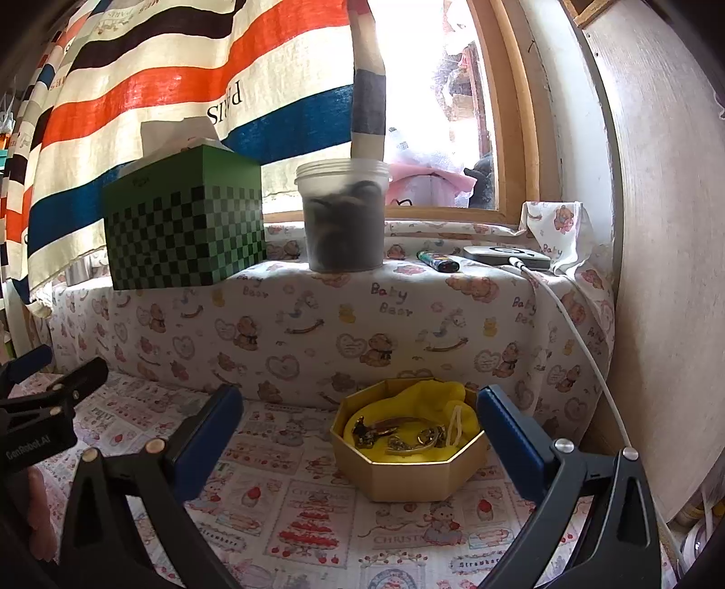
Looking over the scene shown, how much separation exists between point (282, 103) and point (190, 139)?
0.107 meters

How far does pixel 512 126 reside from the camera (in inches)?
12.10

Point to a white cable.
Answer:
(584, 349)

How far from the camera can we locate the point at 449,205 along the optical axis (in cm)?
41.6

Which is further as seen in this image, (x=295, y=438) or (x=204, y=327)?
(x=204, y=327)

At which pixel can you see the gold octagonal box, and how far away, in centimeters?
(408, 471), 14.9 centimeters

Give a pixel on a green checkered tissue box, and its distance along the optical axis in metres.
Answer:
(186, 227), 0.210 metres

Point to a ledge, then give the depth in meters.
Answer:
(408, 290), 0.230 meters

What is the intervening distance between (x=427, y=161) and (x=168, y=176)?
0.355 metres

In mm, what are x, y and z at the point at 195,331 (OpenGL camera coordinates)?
(-185, -29, -270)

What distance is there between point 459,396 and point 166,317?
12.63 inches

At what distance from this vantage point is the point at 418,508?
0.151m

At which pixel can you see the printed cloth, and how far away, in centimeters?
(317, 521), 14.7 centimeters

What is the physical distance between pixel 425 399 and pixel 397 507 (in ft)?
0.350

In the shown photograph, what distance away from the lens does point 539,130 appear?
267mm

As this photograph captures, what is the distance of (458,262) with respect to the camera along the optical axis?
26.2 centimetres

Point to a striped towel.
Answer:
(159, 91)

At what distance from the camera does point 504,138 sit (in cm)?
31.6

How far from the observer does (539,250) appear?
0.996 ft

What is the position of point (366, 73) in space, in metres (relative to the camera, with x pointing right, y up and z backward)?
(0.005, 0.209, -0.185)

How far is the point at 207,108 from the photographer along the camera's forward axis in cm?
30.1

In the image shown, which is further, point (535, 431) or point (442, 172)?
point (442, 172)

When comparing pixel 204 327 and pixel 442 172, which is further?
pixel 442 172
